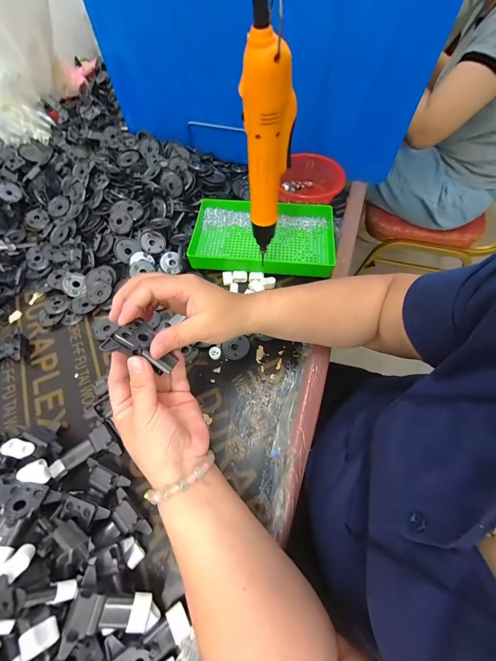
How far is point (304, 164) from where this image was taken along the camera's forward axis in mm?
557

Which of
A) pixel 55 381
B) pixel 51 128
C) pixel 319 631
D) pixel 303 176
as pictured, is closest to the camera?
pixel 319 631

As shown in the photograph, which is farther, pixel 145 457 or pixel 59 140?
pixel 59 140

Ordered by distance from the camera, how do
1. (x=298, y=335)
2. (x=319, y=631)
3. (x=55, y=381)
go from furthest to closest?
(x=55, y=381) → (x=298, y=335) → (x=319, y=631)

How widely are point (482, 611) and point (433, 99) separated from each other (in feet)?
2.857

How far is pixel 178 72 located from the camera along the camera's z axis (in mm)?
493

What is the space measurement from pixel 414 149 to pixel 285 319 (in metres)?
0.717

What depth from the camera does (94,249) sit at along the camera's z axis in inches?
18.43

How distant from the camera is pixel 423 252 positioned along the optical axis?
935 mm

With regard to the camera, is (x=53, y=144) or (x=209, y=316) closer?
(x=209, y=316)

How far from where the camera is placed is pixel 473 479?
178 mm

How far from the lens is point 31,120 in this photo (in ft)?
2.142

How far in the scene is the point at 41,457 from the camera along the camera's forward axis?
0.309 m

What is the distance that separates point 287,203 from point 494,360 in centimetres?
41.3

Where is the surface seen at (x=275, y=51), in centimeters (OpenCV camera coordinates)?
(2.0, -20.1, 19.6)

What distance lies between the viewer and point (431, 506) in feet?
0.624

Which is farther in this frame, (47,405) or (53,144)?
(53,144)

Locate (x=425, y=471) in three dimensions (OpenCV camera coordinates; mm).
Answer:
(135, 107, 206)

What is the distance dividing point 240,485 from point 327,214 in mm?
469

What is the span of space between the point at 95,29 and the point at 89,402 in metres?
0.665

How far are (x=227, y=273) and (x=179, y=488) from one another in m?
0.327

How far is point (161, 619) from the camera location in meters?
0.253

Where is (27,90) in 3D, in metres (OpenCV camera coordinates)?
(-0.526, -0.573, 0.648)
